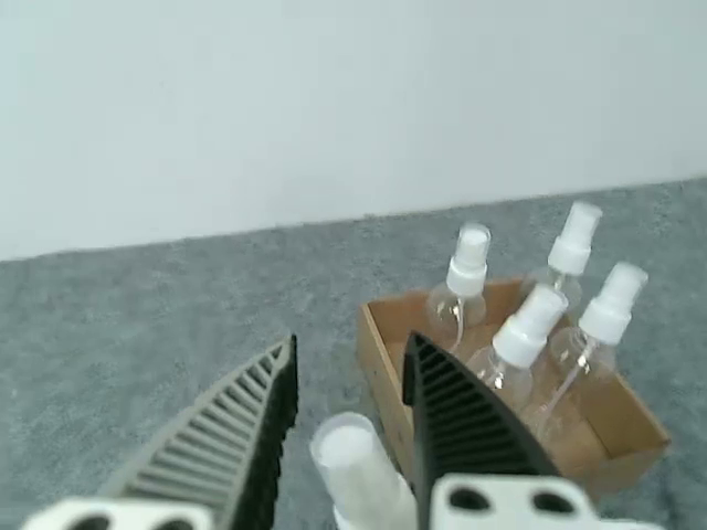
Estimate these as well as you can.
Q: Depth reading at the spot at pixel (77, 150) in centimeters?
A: The camera sees the spot at pixel (77, 150) at a depth of 47.9 cm.
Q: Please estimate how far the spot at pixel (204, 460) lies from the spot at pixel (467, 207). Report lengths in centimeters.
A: The vector from the spot at pixel (204, 460) to the spot at pixel (467, 207) has a length of 57.4 cm.
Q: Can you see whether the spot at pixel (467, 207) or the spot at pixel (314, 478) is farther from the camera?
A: Of the two, the spot at pixel (467, 207) and the spot at pixel (314, 478), the farther is the spot at pixel (467, 207).
